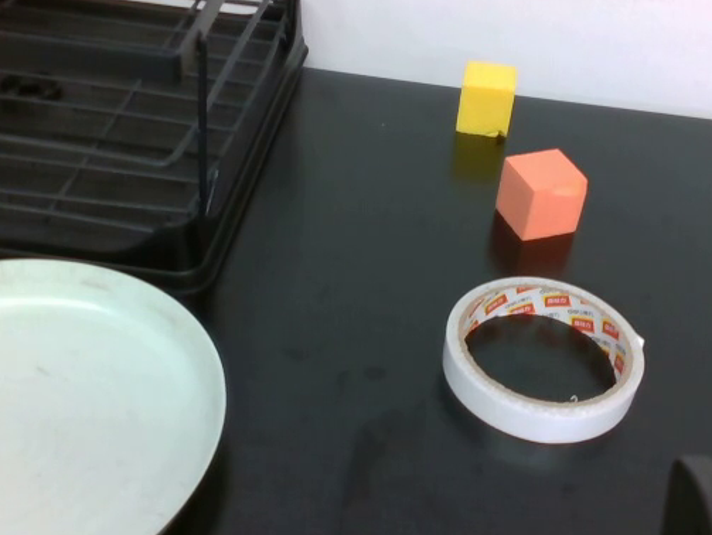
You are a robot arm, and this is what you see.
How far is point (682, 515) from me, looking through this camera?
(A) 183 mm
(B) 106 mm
(B) 106 mm
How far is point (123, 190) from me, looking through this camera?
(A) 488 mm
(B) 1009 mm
(A) 488 mm
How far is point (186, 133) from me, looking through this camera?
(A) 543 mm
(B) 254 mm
(A) 543 mm
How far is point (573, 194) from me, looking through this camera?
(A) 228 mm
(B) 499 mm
(B) 499 mm
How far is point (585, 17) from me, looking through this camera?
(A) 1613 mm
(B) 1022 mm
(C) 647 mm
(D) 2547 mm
(C) 647 mm
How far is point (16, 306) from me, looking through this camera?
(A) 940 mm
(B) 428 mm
(B) 428 mm
